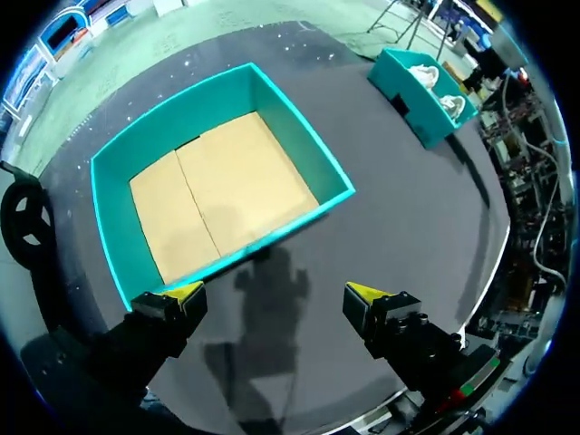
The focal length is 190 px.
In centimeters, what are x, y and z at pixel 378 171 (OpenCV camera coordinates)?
(22.2, -10.7, 40.5)

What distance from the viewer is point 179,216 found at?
1.140 ft

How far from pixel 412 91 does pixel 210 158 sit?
0.557 meters

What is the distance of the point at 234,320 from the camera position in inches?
12.92

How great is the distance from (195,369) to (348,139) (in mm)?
648

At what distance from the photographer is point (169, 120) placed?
286mm

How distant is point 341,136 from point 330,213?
0.627 feet

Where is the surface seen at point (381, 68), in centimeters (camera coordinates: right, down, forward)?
(29.3, -44.4, 38.7)

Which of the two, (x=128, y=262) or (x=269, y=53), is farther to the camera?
(x=269, y=53)

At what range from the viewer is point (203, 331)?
317mm

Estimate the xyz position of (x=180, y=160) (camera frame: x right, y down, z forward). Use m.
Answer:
(-0.226, -0.123, 0.364)

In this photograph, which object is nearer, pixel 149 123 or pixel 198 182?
pixel 149 123

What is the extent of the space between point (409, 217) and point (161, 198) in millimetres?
567

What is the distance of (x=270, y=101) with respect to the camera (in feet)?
0.991

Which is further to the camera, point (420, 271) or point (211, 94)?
point (420, 271)

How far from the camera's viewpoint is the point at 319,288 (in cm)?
35.2

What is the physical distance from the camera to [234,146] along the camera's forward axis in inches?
14.96

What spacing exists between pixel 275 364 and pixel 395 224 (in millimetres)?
409

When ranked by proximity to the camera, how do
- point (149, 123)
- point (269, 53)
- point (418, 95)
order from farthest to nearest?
1. point (269, 53)
2. point (418, 95)
3. point (149, 123)

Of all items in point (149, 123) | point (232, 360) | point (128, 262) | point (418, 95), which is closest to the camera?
point (128, 262)

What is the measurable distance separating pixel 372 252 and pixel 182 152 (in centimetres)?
46.8

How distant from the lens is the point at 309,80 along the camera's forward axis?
1.438 feet

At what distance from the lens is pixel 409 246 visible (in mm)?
383
